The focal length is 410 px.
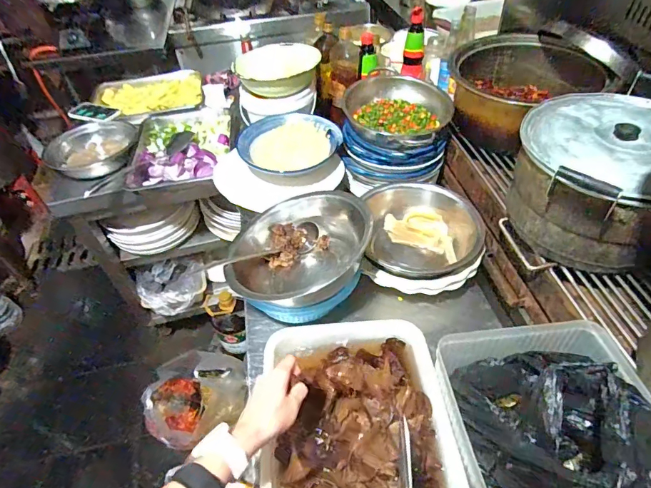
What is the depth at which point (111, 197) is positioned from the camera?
1.150 metres

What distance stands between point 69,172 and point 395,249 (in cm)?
99.1

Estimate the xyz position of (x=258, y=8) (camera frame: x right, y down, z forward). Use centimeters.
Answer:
(-35.1, -122.4, 215.1)

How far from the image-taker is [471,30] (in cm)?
117.9

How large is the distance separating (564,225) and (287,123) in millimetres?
672

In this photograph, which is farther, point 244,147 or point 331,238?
point 244,147

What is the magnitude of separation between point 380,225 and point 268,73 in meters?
0.485

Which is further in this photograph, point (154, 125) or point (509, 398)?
point (154, 125)

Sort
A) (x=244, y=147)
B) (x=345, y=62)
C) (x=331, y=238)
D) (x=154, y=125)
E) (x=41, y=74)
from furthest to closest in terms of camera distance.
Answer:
(x=41, y=74) > (x=154, y=125) > (x=345, y=62) > (x=244, y=147) > (x=331, y=238)

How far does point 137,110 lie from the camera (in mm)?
1381

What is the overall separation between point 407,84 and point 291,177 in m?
0.364

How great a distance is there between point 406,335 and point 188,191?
3.038 feet

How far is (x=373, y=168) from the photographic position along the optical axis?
0.953 metres

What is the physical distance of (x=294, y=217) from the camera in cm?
88.1

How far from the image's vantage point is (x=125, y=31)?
228.9 cm

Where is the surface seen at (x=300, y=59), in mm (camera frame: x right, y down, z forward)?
(-65, -487, 1091)

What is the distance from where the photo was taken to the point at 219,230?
1372mm

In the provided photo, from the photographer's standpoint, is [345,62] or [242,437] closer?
[242,437]

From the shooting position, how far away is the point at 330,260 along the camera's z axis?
0.848m

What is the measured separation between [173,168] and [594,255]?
1.023 meters

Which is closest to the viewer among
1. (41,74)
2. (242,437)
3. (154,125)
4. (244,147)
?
(242,437)

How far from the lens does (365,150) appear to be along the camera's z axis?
0.965 meters

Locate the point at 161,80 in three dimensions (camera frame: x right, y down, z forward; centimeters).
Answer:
(-61.2, -60.9, 154.5)
